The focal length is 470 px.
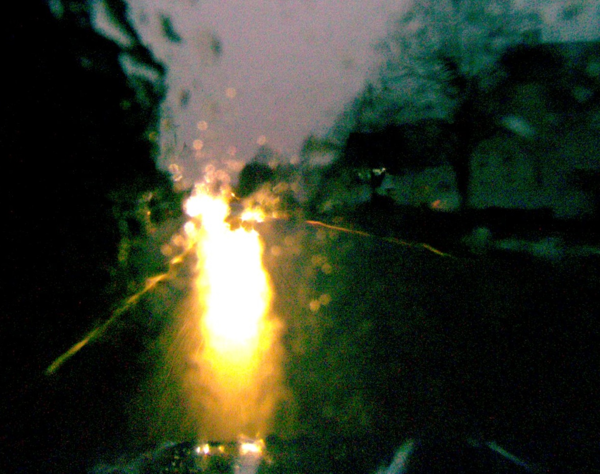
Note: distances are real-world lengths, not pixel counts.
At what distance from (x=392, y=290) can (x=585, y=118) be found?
2270 centimetres

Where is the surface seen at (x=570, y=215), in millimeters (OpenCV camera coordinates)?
(12522, -1034, 23129)

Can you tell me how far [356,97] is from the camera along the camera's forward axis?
101 feet

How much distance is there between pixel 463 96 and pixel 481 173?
12.4 m

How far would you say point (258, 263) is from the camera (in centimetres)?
1206

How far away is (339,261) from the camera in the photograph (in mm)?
12417

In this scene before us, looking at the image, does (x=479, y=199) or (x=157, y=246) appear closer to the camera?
(x=157, y=246)

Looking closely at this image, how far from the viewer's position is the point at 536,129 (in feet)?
83.7

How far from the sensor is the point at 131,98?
10.8 metres

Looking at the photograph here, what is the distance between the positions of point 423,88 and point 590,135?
10.4m

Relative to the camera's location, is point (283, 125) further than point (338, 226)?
Yes

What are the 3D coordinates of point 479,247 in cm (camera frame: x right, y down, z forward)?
(499, 28, 1376)

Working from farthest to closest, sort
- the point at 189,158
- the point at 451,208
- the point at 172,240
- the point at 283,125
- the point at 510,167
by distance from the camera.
the point at 283,125 > the point at 189,158 > the point at 451,208 > the point at 510,167 > the point at 172,240

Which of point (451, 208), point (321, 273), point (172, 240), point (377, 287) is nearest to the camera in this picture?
point (377, 287)

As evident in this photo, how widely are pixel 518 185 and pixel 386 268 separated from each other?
1920 cm

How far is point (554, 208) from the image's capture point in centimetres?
2308

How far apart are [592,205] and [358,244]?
13.1 metres

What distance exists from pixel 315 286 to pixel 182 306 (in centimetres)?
261

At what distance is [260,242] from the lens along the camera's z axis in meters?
18.0

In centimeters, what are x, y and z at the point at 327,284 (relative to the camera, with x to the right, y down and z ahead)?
(49, 91, 915)

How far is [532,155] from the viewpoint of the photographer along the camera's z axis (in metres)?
25.7

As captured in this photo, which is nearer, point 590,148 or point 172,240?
point 172,240

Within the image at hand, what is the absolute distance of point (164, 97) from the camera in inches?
604
